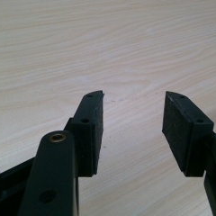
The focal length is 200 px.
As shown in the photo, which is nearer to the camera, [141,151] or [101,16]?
[141,151]

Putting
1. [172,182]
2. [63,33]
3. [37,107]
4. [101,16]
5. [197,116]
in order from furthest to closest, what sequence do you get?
[101,16], [63,33], [37,107], [172,182], [197,116]

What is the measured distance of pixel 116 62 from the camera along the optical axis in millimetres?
285

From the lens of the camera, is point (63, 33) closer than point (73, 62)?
No

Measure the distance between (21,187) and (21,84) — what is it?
198mm

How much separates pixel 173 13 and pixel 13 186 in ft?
1.412

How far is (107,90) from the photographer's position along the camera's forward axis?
253 mm

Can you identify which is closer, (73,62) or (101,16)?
(73,62)

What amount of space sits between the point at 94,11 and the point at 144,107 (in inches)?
8.66

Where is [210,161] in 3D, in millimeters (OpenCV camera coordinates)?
(40, 21, 74)

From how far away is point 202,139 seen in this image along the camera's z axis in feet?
0.255

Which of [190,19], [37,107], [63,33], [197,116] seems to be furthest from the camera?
[190,19]

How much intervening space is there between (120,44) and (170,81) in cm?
10.0

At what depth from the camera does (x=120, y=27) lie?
0.338 m

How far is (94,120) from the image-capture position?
0.087 meters

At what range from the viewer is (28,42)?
28.5 cm

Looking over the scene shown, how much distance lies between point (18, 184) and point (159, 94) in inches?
8.73

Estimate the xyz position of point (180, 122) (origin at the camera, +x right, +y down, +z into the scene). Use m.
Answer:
(0.033, 0.007, 0.087)

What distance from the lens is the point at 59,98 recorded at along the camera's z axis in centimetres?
23.7

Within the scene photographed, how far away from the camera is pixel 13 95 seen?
0.231m

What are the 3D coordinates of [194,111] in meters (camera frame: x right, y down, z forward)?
(0.039, 0.001, 0.086)

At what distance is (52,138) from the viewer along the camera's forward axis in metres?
0.076

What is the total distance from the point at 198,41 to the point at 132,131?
238mm
